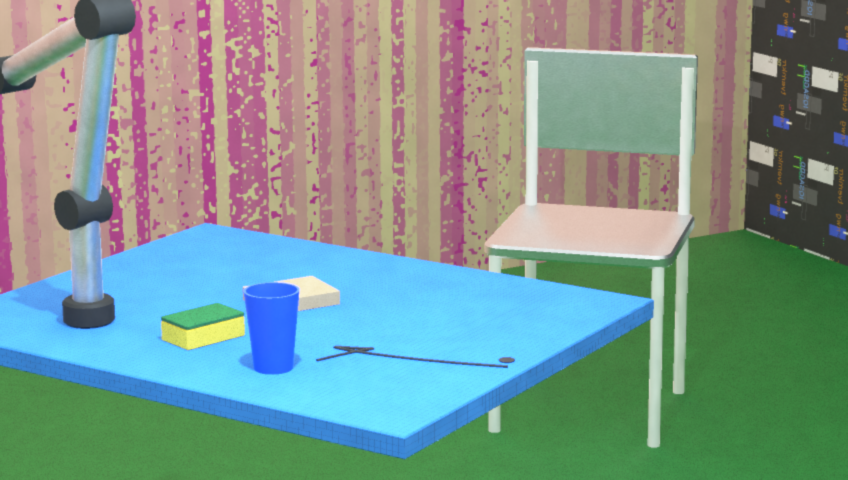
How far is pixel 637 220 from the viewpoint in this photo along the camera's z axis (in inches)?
195.08

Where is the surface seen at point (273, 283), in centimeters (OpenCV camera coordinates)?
(-20.0, 5.8, 274.4)

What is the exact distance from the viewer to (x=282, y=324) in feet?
8.836

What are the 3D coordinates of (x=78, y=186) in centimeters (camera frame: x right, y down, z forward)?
(-48.0, -7.4, 286.2)

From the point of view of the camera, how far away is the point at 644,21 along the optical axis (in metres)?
6.261

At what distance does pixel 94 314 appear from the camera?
2903 mm

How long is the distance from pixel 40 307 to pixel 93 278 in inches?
5.77

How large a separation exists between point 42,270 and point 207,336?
2.743 metres

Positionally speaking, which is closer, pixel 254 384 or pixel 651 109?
pixel 254 384

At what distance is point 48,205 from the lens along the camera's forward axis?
5.442m

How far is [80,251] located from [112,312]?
10.2cm

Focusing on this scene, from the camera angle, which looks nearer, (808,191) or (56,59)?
(56,59)

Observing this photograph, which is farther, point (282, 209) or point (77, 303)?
point (282, 209)

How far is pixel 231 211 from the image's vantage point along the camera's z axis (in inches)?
224.94

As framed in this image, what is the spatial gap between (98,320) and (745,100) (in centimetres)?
394.7

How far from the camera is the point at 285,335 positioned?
106.35 inches

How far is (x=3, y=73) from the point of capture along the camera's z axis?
3.144 m
